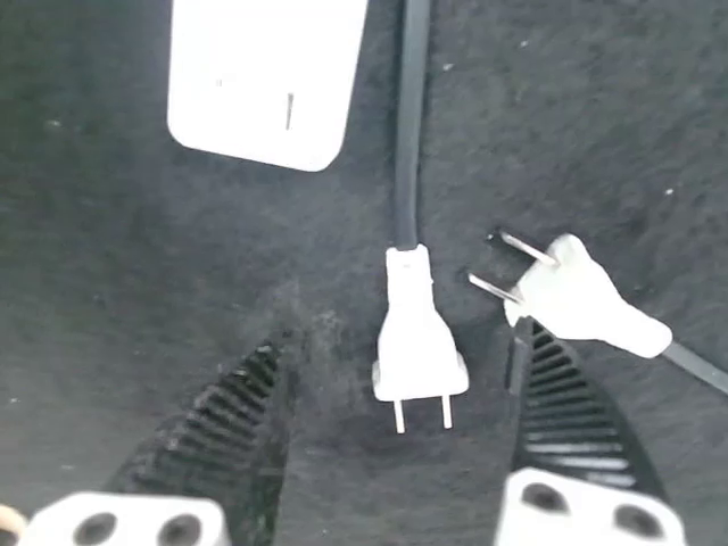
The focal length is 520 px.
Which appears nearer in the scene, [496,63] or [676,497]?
[496,63]

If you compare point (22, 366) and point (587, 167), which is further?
point (22, 366)

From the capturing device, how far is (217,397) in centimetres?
9.8

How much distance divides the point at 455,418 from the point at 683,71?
97 mm

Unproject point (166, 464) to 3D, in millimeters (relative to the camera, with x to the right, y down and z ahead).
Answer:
(-31, 33, 85)

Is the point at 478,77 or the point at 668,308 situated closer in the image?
the point at 478,77

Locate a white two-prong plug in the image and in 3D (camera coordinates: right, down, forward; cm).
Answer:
(420, 347), at (1.5, 2.0, 12.4)

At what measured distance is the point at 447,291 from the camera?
0.123m

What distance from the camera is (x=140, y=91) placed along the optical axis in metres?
0.105

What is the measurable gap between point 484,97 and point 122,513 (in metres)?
0.094

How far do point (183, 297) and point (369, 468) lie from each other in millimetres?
74

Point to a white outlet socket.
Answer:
(267, 74)

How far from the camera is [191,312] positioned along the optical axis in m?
0.131

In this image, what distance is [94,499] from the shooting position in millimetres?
75

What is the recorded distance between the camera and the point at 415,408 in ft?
0.464

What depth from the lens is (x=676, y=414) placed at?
0.449 ft

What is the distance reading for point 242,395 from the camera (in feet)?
0.330

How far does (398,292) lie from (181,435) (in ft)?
0.185

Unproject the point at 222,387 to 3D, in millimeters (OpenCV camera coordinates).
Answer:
(-26, 24, 100)
